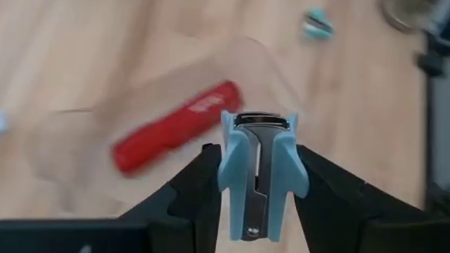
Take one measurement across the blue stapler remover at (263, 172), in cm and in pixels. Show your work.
Real size: about 4.5 cm
Edge pixels: (262, 237), (265, 113)
Apparent size = sqrt((265 - 262)^2 + (237 - 113)^2) = 124 px
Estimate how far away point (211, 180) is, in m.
0.080
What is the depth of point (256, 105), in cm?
43.5
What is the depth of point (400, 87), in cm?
49.7
